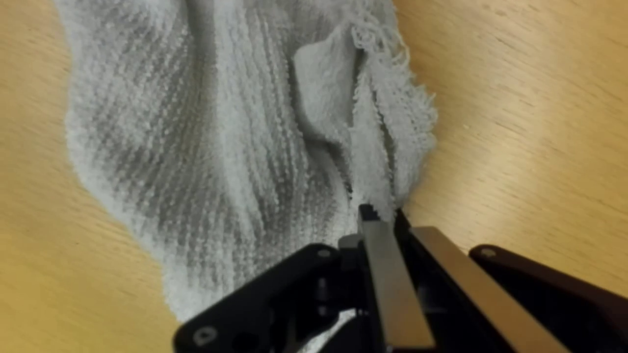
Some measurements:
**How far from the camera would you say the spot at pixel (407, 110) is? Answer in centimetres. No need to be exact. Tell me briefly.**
I'd say 15 cm.

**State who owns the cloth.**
Can't tell from the photo.

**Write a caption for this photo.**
A robot gripper reaches a crumpled, textured pale cloth on a wooden surface.

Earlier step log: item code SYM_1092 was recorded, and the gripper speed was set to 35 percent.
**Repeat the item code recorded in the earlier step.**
The item code recorded was SYM_1092.

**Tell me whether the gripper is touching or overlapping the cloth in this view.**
Yes, the gripper's jaws overlap the cloth in this view.

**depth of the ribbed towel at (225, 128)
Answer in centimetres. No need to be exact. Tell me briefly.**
The depth is 16 cm.

